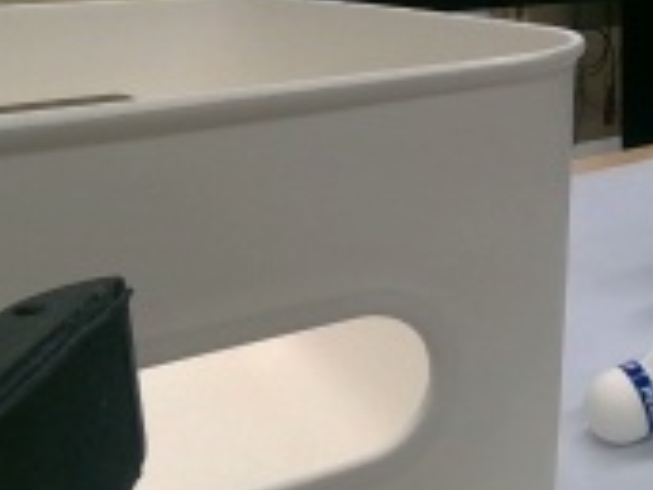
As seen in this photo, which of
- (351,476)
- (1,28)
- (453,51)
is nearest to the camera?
(351,476)

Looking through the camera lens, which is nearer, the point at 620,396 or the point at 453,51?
the point at 453,51

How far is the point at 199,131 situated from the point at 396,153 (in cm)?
3.0

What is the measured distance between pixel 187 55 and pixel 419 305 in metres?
0.25

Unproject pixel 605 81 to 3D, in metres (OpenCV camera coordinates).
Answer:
(0.593, -0.348, 1.690)

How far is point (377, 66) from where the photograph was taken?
9.51 inches

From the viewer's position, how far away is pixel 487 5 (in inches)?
58.52

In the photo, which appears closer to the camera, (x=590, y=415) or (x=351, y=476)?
(x=351, y=476)

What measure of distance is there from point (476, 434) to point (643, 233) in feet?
1.17

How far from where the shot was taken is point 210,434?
0.29m

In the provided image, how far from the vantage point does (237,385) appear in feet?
1.06

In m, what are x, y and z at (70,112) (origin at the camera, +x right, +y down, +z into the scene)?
(-0.031, -0.016, 0.108)

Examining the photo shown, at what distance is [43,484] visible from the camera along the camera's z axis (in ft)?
0.25

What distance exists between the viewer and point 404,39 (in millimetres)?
225

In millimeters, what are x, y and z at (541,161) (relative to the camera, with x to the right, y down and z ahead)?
(38, -15, 140)

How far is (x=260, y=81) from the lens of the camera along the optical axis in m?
0.34

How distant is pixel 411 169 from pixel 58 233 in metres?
0.05

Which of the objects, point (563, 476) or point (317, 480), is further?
point (563, 476)

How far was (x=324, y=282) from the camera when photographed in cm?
12.7

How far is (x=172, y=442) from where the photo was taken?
29.2 cm

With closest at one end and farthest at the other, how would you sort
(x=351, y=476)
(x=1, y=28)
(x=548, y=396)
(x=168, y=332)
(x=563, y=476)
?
1. (x=168, y=332)
2. (x=351, y=476)
3. (x=548, y=396)
4. (x=563, y=476)
5. (x=1, y=28)

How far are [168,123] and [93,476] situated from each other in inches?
1.84

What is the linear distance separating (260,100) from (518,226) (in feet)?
0.17
